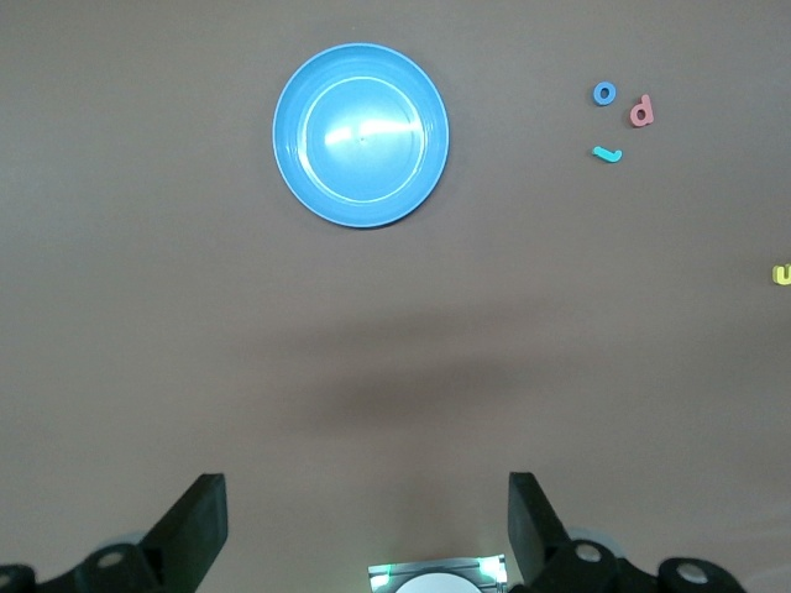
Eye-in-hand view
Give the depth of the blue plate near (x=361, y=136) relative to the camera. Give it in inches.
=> Around 21.8 inches.
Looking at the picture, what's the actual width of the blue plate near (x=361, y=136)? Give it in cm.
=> Around 19.6 centimeters.
